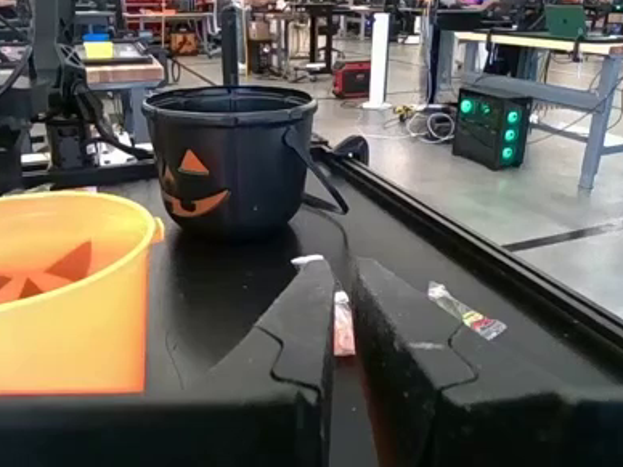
Horizontally, the orange cup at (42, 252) is offset from the gripper to the left.
